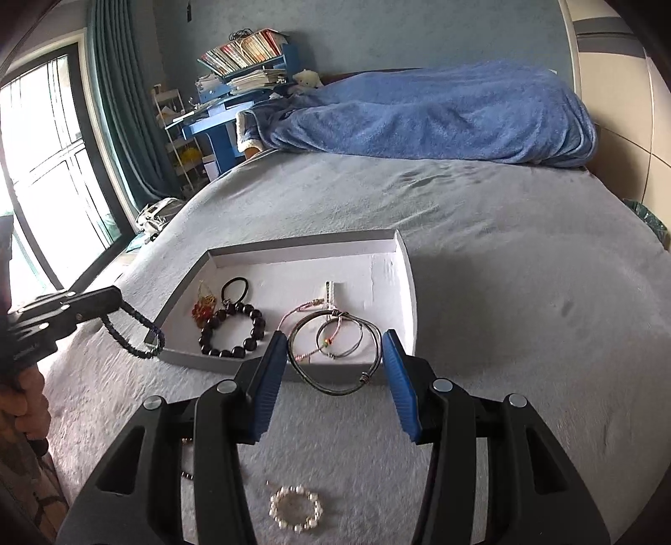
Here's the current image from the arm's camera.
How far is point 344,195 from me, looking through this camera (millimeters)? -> Around 523 millimeters
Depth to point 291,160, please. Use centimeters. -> Around 87.4 centimeters
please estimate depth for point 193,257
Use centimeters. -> Around 44.1 centimeters
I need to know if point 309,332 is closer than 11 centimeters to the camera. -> No
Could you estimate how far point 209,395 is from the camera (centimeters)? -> Around 6.8 centimeters
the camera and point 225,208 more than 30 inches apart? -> No
